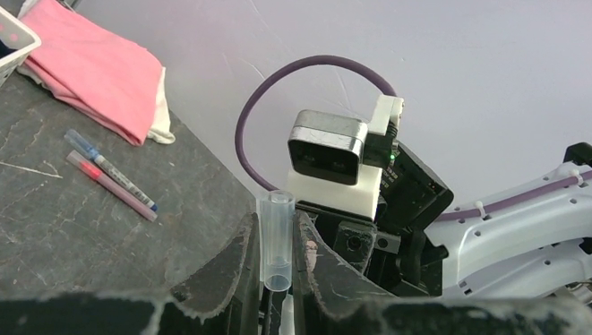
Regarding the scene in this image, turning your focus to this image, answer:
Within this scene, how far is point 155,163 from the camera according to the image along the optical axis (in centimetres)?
55.2

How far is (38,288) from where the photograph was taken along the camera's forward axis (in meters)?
0.294

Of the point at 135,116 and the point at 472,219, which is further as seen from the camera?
the point at 135,116

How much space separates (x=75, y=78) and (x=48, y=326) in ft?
1.776

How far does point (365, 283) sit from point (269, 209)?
0.060m

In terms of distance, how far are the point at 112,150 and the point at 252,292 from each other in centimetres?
47.1

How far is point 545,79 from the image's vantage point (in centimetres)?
66.9

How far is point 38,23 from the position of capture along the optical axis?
51.2 cm

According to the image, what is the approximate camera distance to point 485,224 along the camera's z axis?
0.357m

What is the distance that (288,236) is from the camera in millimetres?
138

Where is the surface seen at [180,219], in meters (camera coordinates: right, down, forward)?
(-0.152, 0.069, 0.503)

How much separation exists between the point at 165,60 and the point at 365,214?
630 mm

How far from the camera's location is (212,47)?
728 mm

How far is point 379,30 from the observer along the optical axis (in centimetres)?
68.5

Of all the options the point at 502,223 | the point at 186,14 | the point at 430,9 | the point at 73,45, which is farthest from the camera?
the point at 186,14

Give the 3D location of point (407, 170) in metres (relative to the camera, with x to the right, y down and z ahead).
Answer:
(0.084, 0.002, 0.294)

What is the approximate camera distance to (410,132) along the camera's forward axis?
0.718 m

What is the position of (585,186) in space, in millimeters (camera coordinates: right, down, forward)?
(271, 18, 370)

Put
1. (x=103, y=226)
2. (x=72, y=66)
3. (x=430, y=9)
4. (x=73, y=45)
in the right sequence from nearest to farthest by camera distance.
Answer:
(x=103, y=226) < (x=72, y=66) < (x=73, y=45) < (x=430, y=9)

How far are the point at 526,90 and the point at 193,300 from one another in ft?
2.467

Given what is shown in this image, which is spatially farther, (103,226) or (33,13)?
(33,13)

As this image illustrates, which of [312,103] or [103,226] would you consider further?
[312,103]

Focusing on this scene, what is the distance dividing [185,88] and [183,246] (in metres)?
0.386
